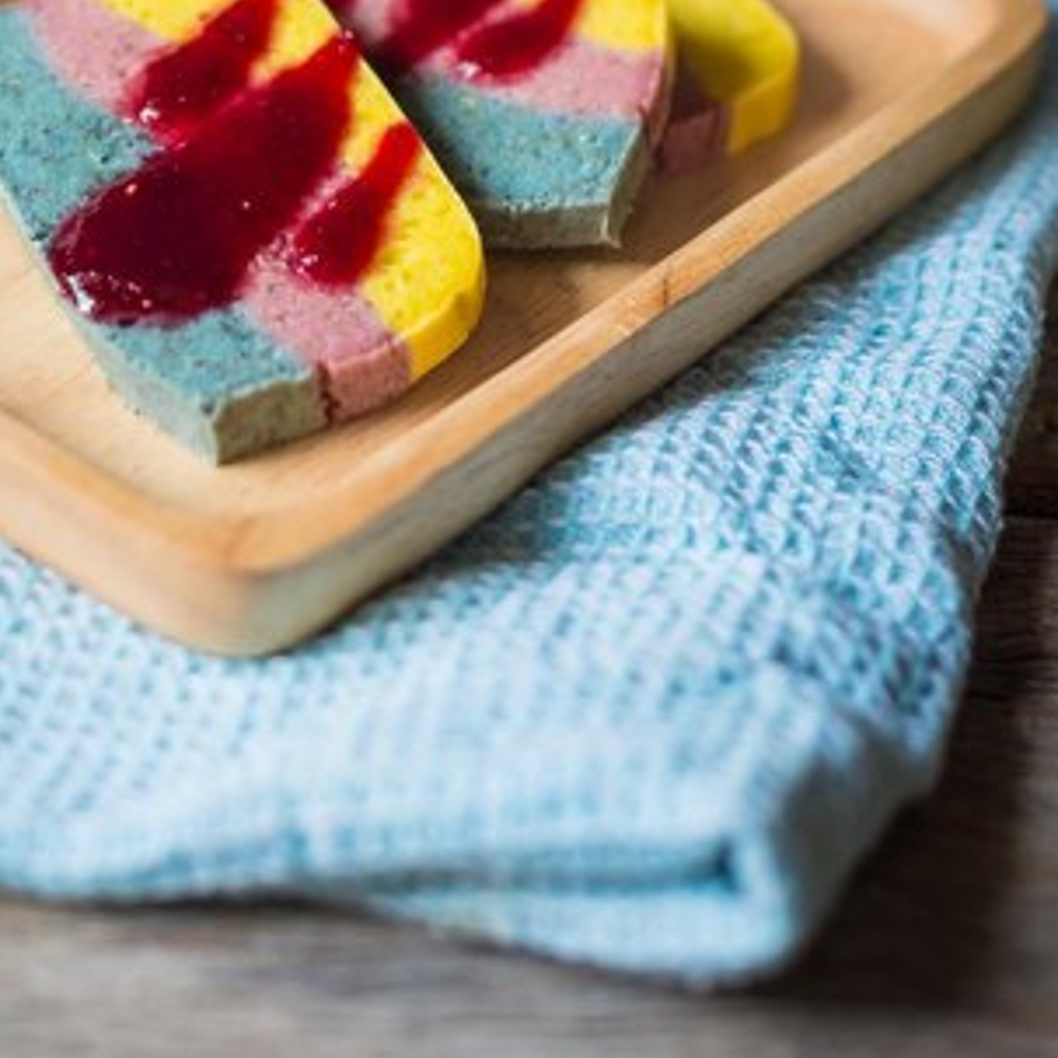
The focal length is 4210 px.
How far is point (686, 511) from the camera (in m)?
0.686
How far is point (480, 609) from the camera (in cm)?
66.7
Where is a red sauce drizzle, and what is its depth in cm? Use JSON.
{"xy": [232, 176], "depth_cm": 71.4}
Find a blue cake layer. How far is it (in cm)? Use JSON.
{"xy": [54, 179], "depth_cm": 72.0}
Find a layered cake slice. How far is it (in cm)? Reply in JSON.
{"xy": [221, 193], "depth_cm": 71.1}
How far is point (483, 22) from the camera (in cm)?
75.8
